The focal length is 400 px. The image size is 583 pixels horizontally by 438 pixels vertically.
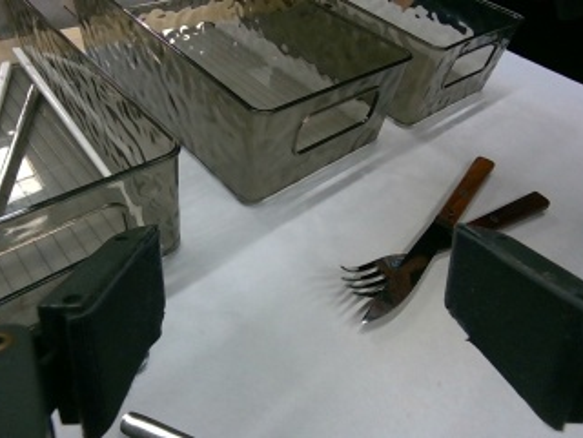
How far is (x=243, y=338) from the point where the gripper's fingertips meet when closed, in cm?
11.5

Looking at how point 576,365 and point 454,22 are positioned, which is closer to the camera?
point 576,365

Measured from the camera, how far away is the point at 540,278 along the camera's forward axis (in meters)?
0.07

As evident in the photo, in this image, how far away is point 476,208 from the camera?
0.31 meters

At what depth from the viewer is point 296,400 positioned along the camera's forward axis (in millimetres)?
192

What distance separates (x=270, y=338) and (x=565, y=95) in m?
0.47

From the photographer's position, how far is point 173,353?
0.20 metres

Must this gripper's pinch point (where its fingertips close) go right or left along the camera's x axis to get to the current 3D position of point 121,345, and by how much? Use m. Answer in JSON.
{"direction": "left", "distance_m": 0.037}

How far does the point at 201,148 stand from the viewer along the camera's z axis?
282mm

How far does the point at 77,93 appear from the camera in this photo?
0.876ft

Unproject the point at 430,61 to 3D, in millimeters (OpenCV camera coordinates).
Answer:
(112, -127, 323)

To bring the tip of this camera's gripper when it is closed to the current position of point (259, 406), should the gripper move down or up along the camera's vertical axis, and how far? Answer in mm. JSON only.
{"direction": "down", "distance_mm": 82}

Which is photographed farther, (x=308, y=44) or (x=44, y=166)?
(x=308, y=44)

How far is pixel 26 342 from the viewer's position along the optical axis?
6.0 centimetres

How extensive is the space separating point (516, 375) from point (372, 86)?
0.23 meters

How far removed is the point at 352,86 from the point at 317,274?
12.4 centimetres

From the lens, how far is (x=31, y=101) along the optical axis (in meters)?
0.30

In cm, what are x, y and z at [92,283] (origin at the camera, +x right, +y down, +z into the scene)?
(-3.5, 1.1, 6.8)

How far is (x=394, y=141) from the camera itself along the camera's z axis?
1.157 feet

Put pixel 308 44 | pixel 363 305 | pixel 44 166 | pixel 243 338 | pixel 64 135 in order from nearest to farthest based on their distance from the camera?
1. pixel 243 338
2. pixel 363 305
3. pixel 44 166
4. pixel 64 135
5. pixel 308 44

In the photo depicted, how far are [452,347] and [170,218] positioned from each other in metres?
0.17

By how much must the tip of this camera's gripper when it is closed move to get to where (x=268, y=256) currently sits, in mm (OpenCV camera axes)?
(-19, 16, 134)

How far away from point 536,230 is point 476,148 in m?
0.10

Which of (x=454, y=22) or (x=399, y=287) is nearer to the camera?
(x=399, y=287)

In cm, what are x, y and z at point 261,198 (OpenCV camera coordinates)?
(-2.1, -1.5, 27.5)

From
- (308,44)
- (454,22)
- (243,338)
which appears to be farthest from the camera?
(454,22)
